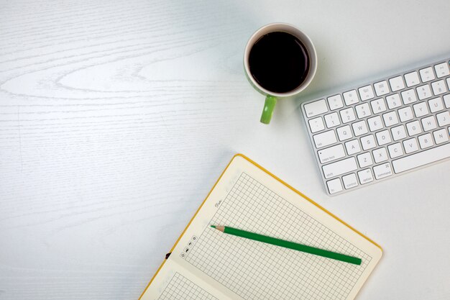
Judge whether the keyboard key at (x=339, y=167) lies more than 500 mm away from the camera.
yes
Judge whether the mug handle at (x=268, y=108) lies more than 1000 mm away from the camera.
no
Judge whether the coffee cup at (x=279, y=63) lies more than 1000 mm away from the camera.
no
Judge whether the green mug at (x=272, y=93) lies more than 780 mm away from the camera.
no
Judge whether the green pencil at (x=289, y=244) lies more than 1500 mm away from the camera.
no
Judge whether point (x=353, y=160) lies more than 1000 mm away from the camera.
no
